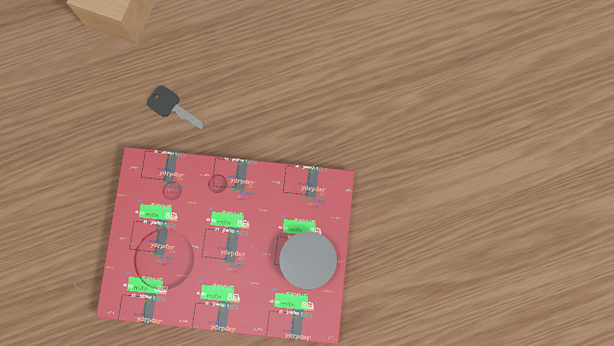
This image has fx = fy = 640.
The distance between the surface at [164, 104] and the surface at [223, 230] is 0.122 m.
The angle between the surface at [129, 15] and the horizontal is 89°.
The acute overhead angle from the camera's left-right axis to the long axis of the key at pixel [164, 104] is 35°.
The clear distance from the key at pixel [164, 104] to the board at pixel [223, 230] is 0.025 m.
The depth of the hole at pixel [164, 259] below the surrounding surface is 0.007 m.
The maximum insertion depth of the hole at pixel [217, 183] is 0.006 m.
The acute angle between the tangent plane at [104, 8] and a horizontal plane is 1°.
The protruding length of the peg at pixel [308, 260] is 0.016 m.
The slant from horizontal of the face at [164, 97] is 0°.
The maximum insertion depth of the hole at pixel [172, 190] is 0.004 m.
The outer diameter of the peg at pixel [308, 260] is 0.044 m.
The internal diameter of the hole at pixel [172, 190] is 0.015 m.
